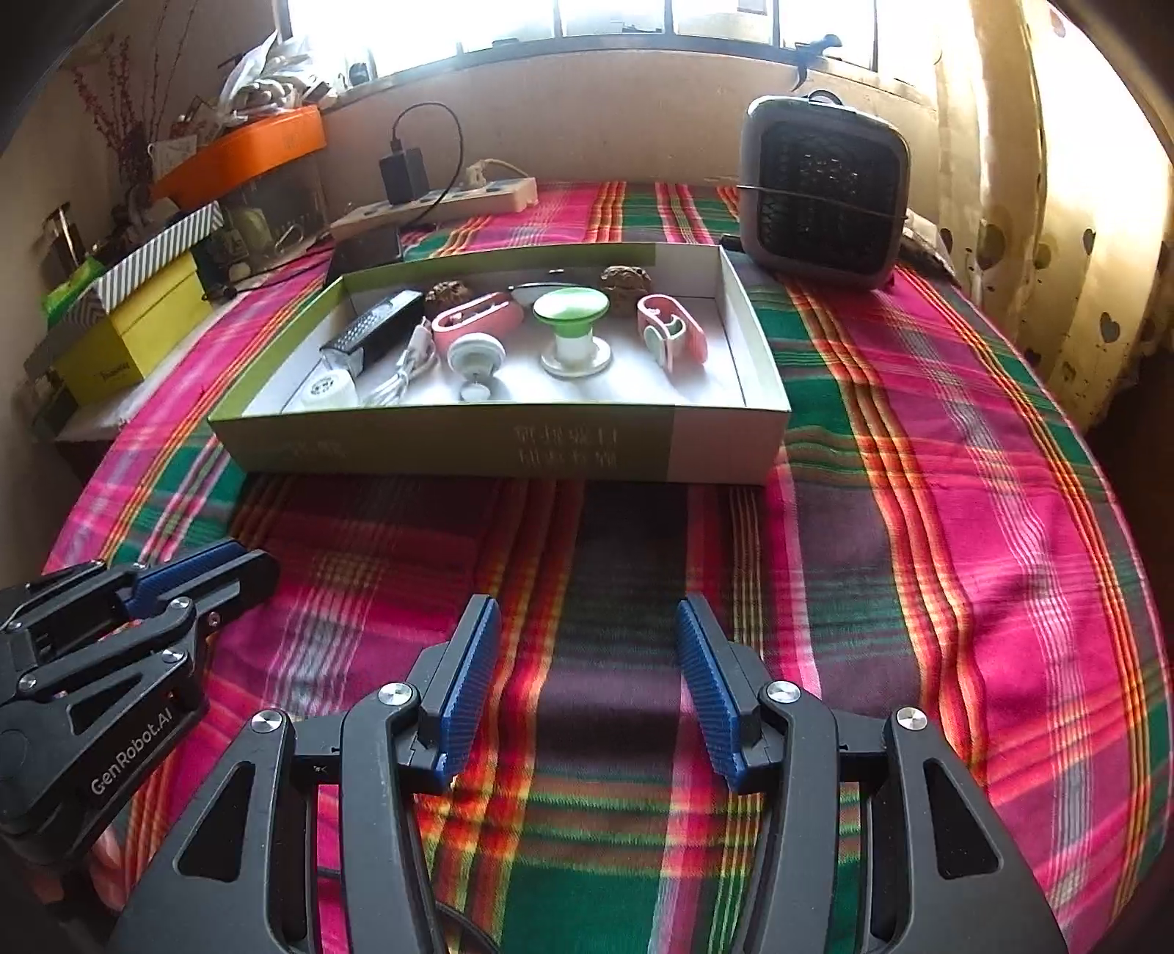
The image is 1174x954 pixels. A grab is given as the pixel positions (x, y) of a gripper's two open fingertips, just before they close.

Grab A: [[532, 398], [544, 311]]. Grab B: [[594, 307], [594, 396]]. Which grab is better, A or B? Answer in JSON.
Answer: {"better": "B", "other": "blocked"}

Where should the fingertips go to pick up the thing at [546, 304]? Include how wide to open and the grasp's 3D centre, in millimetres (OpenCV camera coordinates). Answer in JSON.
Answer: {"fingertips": [[517, 352], [632, 341]], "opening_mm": 56, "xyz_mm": [-4, -70, 207]}

